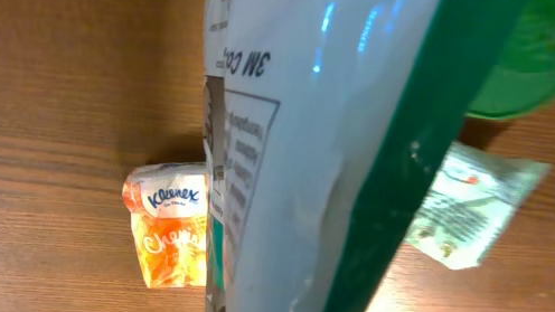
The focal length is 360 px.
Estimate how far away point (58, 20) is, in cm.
18.5
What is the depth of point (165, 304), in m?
0.258
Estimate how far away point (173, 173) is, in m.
0.198
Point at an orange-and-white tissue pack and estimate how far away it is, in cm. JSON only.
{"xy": [165, 187], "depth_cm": 19.7}
